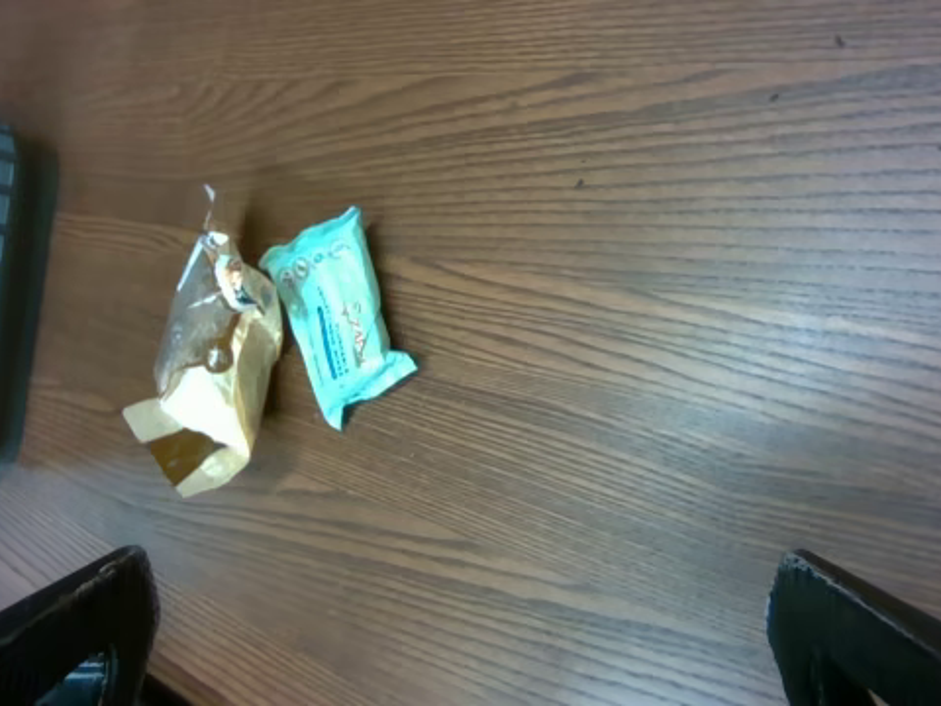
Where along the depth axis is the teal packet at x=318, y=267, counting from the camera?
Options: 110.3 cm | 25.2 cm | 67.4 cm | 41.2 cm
41.2 cm
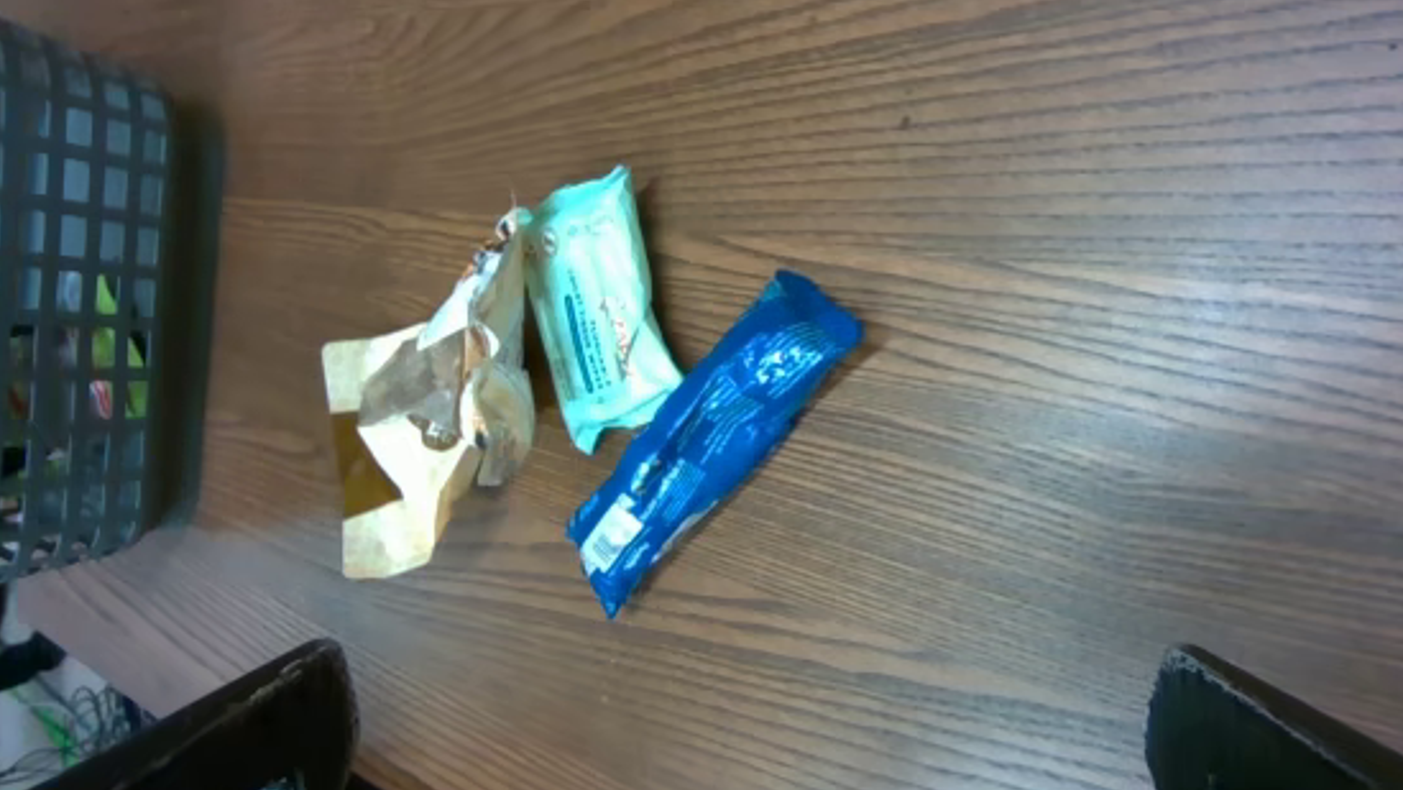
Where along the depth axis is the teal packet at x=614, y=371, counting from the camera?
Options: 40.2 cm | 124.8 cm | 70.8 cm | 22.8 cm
40.2 cm
